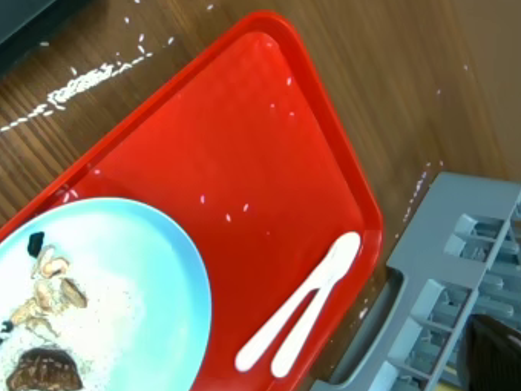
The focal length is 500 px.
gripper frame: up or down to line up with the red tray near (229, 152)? down
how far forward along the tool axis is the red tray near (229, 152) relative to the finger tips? about 30.0 cm
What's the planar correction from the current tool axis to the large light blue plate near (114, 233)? left: 7.2 cm and down: 12.0 cm
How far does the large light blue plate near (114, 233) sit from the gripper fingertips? about 25.4 cm
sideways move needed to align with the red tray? right: 0.7 cm
